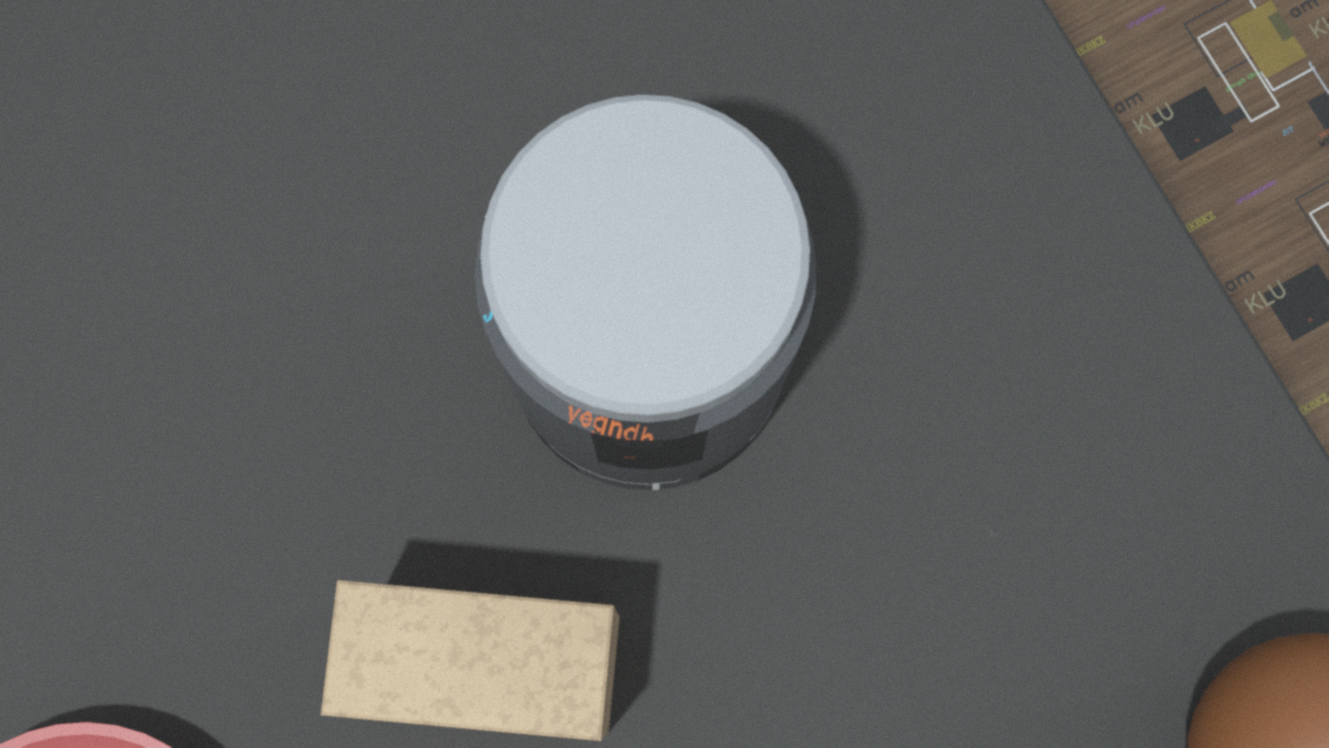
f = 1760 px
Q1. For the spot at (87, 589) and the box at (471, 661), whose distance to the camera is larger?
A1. Probably the spot at (87, 589).

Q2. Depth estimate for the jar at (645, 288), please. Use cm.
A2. Somewhere near 38 centimeters.

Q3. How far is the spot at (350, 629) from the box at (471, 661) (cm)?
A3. ~3 centimeters

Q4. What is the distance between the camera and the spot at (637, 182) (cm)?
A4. It's roughly 38 centimeters from the lens.

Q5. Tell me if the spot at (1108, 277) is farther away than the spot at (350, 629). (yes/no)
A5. Yes

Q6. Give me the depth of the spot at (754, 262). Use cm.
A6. It's about 38 centimeters away.

